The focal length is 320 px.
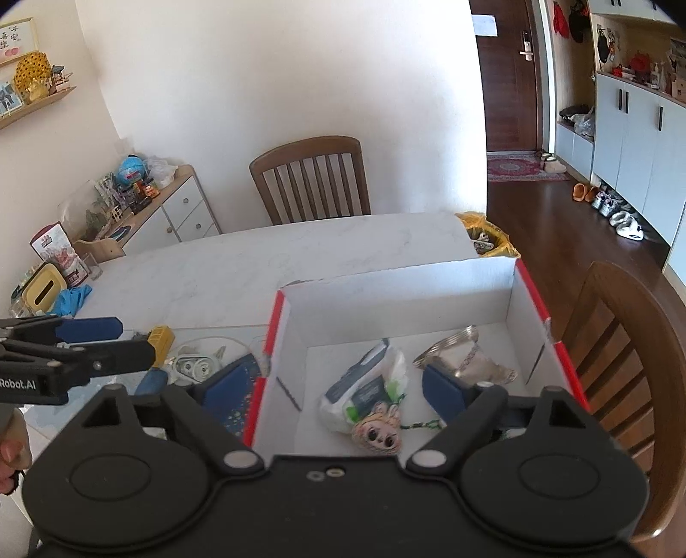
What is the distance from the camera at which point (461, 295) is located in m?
0.361

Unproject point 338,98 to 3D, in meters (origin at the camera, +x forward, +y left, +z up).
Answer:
(1.079, -0.004, 0.758)

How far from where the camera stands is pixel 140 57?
0.912m

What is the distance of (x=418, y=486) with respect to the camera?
0.167ft

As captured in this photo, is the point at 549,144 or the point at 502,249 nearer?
the point at 502,249

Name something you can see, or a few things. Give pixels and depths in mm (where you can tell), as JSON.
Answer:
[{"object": "doll", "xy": [377, 434], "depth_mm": 292}, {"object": "packet", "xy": [365, 386], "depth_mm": 312}, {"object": "foil bag", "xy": [467, 361], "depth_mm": 313}, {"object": "chair", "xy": [622, 365]}]

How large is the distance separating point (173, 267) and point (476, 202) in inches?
49.47

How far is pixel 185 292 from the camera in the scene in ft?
2.022

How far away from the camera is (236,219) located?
1.498m

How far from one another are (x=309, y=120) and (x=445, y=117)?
1.791 feet

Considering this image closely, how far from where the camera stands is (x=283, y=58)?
966mm

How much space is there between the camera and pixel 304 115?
1.132 m

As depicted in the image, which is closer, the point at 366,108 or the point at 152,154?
the point at 366,108

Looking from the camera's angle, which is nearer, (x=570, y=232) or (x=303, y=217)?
(x=303, y=217)

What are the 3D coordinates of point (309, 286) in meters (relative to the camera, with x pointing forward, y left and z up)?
(0.365, 0.032, 0.008)

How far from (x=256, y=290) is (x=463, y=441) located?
53.0 cm

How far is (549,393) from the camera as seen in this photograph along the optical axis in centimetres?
8.0

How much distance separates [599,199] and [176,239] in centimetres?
260.4
